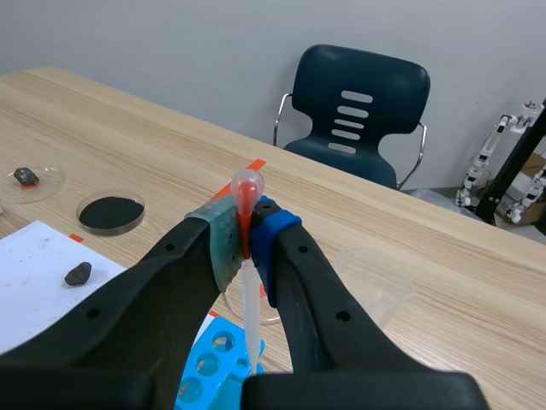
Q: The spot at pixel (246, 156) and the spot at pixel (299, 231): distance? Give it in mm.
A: 563 millimeters
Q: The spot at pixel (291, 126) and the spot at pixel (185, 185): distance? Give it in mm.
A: 914 millimeters
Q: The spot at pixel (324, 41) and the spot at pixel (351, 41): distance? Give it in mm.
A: 103 millimeters
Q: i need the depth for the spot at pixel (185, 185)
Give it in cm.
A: 55.4 centimeters
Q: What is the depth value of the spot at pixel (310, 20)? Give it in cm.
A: 116.3 centimeters
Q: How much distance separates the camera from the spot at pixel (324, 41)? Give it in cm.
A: 121.3 centimeters
